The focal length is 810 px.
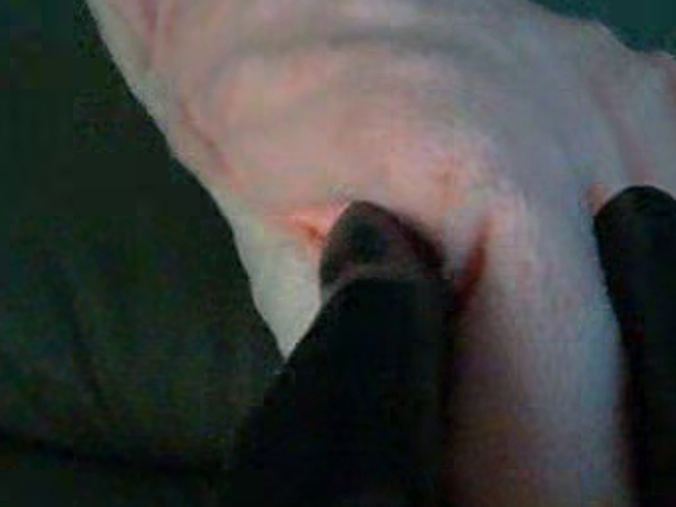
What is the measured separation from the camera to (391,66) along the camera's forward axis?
105mm

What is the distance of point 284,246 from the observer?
12.0 cm

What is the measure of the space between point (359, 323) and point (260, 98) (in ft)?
0.216

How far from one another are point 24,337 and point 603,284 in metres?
0.206

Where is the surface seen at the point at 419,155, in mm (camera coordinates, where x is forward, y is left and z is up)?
(88, -9, 11)

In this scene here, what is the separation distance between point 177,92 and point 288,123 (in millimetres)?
48

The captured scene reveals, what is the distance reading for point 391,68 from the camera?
10.4 cm

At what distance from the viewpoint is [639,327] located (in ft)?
0.225

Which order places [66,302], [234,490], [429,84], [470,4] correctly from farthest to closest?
[66,302] → [470,4] → [429,84] → [234,490]

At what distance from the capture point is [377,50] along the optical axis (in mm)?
111

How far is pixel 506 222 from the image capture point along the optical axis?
3.09 inches

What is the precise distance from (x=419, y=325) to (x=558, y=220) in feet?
0.063

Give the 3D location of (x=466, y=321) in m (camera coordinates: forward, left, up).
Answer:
(0.077, -0.012, -0.007)

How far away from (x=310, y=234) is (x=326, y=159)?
1.3 cm

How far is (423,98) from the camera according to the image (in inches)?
3.72

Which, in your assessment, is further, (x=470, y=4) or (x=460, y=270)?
(x=470, y=4)

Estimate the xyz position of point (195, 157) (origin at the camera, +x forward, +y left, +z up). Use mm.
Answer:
(150, 25, 18)

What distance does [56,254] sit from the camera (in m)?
0.254

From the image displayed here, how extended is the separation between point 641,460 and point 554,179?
0.104 feet

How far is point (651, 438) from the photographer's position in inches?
2.45

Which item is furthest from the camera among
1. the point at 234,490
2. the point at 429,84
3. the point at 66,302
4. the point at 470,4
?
the point at 66,302

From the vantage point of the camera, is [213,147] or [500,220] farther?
[213,147]
